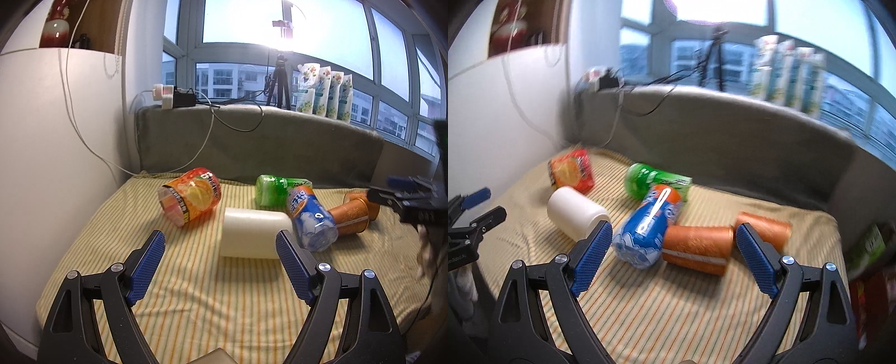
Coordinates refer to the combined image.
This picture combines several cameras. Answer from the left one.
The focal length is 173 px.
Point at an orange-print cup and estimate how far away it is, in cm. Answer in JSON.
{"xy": [190, 200], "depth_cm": 27.7}
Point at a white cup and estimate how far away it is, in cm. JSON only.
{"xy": [254, 233], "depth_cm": 21.5}
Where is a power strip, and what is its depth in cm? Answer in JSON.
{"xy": [173, 96], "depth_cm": 42.5}
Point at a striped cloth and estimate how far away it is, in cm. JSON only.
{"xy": [196, 294], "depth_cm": 18.4}
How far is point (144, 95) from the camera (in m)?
0.53
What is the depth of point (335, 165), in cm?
45.9
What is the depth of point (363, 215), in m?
0.24
